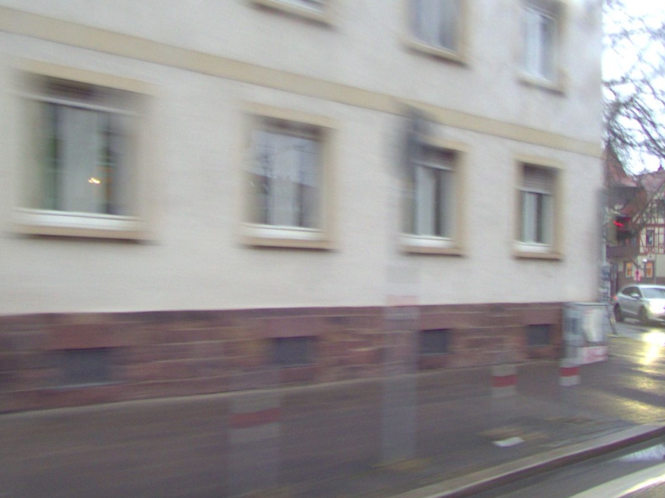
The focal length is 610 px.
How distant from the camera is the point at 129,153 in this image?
23.0 feet

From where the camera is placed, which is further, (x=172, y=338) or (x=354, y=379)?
(x=354, y=379)

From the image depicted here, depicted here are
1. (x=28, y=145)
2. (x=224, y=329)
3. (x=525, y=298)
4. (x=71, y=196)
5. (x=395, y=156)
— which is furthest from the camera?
(x=525, y=298)

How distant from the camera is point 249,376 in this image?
7.63 m

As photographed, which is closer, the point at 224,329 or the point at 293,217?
the point at 224,329

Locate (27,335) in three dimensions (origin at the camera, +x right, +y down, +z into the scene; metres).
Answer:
(-3.19, 0.86, 6.11)

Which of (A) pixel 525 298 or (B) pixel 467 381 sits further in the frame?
(A) pixel 525 298

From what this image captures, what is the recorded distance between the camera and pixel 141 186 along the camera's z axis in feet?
22.8

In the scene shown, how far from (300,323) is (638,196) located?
4294cm

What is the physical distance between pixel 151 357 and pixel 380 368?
138 inches

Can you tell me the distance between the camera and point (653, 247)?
78.8 m

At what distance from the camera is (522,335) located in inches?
427

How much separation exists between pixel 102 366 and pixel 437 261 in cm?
539

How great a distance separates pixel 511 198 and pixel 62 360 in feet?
25.6

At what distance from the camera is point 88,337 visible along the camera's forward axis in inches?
254

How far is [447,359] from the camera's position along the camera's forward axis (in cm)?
973

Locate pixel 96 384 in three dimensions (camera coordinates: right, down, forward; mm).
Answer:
(-2605, 1434, 6470)

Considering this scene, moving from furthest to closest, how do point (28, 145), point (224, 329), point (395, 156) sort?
point (395, 156) > point (224, 329) > point (28, 145)

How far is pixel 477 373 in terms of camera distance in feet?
31.0

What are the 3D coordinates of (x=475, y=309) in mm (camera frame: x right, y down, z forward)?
(2349, 964, 10158)

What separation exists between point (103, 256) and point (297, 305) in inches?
102

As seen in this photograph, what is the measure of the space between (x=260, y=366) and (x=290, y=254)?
1485 mm

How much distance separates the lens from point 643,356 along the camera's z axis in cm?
1241
